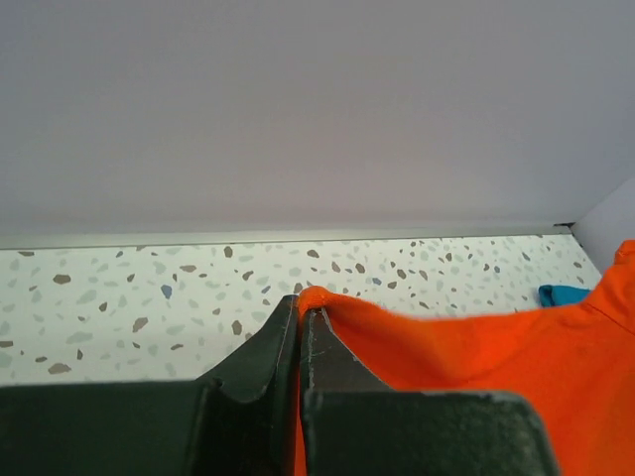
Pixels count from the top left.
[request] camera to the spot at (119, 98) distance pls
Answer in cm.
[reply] 39.6 cm
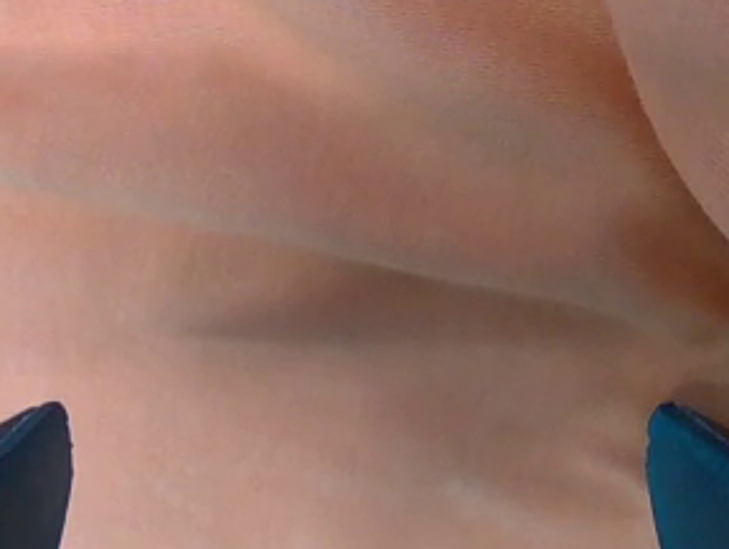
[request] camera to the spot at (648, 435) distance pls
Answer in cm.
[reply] 15.0 cm
